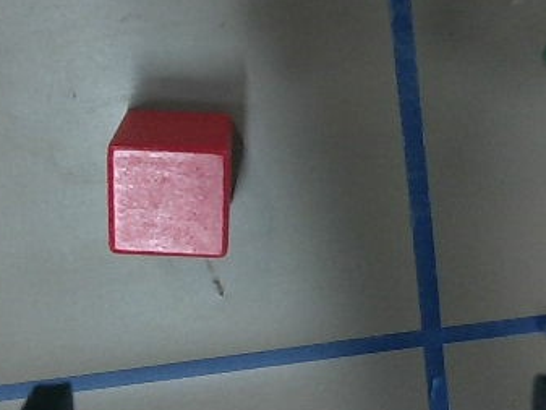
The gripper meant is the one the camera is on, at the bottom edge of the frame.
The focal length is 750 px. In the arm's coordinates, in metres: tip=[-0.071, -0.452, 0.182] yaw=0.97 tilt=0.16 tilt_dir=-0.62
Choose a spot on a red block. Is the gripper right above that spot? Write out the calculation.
Red block: pixel (167, 156)
Spot straight below the gripper: (269, 136)
Offset right in the picture ≈ -0.042 m
Offset up in the picture ≈ 0.008 m, after correcting for the viewing angle (in raw pixels, the point is below the landing spot)
Picture right, in the arm's axes = (cos(yaw), sin(yaw)) = (cos(0.97), sin(0.97)) = (0.565, 0.825)
Picture up, in the arm's axes = (-sin(yaw), cos(yaw)) = (-0.825, 0.565)
Move = offset right * picture right + offset up * picture up = -0.042 * (0.565, 0.825) + 0.008 * (-0.825, 0.565) = (-0.030, -0.030) m
Goal = tip + move = (-0.071, -0.452) + (-0.030, -0.030) = (-0.101, -0.482) m
Length of the move = sqrt((-0.030)^2 + (-0.030)^2) = 0.042 m
Lined up (within 0.02 m)? 0.042 >= 0.02, so no
